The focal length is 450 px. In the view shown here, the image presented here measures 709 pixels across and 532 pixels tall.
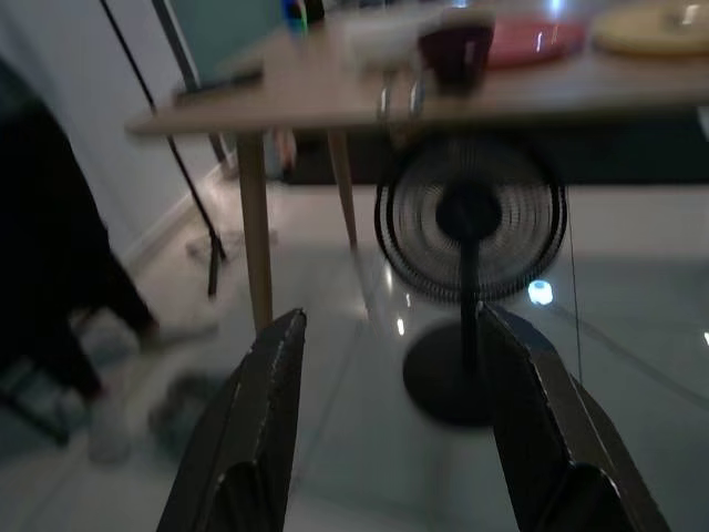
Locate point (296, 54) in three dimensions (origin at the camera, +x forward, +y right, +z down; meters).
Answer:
(0.843, -0.115, -0.391)

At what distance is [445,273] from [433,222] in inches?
3.70

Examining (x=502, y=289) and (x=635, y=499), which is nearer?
(x=635, y=499)

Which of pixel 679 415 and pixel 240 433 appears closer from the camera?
pixel 240 433

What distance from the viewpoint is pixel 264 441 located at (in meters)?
0.07

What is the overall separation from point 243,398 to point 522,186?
769 millimetres

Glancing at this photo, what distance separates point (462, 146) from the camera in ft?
2.54

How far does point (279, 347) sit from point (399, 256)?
2.458ft

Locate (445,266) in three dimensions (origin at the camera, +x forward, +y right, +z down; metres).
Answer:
(0.821, 0.156, 0.000)

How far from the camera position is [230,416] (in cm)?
7.3

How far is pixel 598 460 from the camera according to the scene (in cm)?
6.6

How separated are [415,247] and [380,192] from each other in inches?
4.67

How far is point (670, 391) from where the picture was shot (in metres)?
0.95

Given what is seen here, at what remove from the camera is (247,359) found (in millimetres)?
87

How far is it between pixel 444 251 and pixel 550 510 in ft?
2.48

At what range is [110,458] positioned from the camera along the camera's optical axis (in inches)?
40.58

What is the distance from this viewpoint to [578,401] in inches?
2.91

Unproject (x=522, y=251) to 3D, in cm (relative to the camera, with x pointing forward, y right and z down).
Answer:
(78.8, 28.2, -2.7)

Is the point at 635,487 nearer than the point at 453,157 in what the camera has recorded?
Yes

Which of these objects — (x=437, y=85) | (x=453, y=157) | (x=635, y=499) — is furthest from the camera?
(x=453, y=157)

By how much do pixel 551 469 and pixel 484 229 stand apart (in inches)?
29.72

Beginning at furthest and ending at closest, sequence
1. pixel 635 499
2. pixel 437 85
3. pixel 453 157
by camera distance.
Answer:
pixel 453 157
pixel 437 85
pixel 635 499

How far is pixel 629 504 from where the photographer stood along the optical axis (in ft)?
0.20
